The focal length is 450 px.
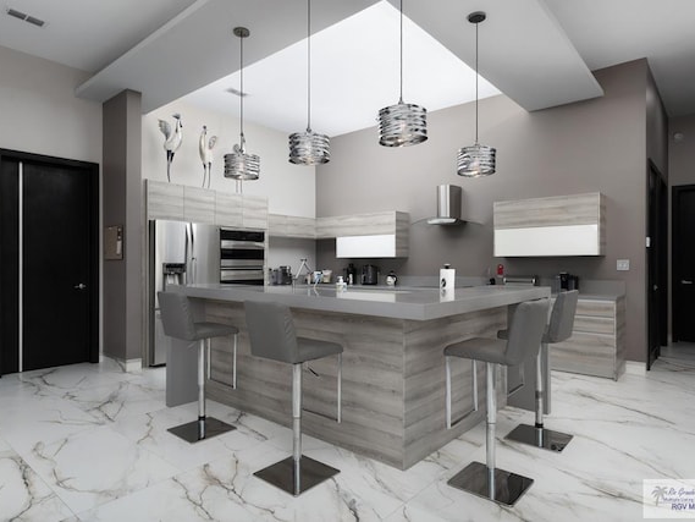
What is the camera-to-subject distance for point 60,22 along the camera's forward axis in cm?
408

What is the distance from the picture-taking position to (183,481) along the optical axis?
2410mm

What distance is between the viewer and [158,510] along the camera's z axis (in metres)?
2.13

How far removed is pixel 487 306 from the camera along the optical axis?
8.69 ft

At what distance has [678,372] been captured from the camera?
485 cm

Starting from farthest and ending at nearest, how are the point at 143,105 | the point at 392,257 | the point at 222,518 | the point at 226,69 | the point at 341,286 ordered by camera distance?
the point at 392,257 → the point at 143,105 → the point at 226,69 → the point at 341,286 → the point at 222,518

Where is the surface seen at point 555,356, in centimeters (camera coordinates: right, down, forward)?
(218, 100, 480)

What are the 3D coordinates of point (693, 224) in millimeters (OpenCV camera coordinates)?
(4855, -515, 6433)

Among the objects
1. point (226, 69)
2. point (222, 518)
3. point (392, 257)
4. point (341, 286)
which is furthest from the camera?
point (392, 257)

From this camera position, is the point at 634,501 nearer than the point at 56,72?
Yes

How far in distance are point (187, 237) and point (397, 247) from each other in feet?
9.59

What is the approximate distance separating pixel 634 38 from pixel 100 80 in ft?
17.4

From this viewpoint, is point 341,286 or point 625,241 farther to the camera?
point 625,241

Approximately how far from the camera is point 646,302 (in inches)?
190

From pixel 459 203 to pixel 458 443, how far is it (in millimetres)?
3887

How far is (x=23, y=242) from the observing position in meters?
4.74

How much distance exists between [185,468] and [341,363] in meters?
1.06

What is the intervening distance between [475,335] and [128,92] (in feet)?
14.4

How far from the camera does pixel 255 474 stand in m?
2.47

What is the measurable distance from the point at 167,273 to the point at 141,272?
28cm

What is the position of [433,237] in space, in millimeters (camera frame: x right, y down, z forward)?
(1227, -333, 6543)

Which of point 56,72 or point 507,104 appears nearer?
point 56,72

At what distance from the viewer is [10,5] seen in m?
3.82
